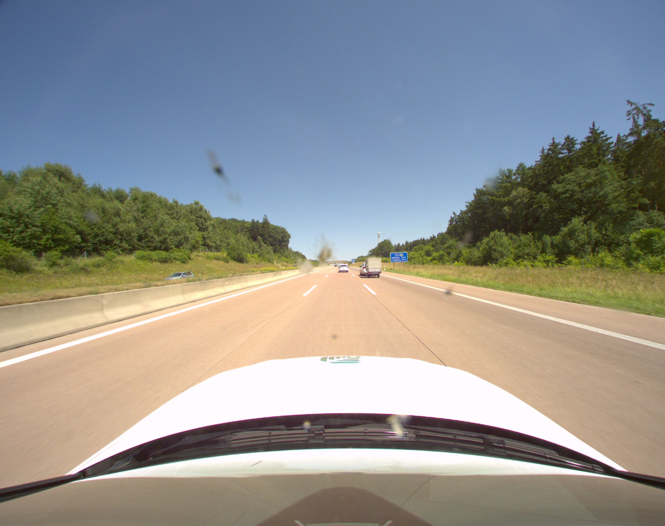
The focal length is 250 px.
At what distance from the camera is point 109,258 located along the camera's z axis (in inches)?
1402

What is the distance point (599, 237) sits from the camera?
31637 millimetres

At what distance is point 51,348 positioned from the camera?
482 cm

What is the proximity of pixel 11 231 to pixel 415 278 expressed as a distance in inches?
1882

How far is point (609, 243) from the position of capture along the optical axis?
103 feet

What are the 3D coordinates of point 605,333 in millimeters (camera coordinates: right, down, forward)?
(5553, 1466, 5145)

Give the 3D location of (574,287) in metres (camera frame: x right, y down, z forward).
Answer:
(11.36, 1.24, 11.91)

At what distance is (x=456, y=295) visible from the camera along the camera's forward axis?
11.4 m

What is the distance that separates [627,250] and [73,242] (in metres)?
72.3

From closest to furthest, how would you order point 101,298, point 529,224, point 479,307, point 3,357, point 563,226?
point 3,357
point 101,298
point 479,307
point 563,226
point 529,224

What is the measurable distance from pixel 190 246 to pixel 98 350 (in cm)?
6740

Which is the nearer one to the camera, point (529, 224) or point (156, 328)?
point (156, 328)

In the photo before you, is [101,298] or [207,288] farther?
[207,288]

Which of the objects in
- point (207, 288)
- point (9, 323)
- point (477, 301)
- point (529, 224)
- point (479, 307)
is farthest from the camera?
point (529, 224)

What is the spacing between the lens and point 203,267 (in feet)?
189

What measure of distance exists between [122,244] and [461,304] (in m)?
57.2

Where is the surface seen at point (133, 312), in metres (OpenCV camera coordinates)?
(-6.31, 1.57, 7.72)

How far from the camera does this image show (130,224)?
153 feet

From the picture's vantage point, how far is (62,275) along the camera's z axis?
2764 cm

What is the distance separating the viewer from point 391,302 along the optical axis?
9.73 meters

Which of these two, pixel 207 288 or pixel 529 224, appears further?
pixel 529 224

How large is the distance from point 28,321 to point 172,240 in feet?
205

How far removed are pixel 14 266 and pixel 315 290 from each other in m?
31.8
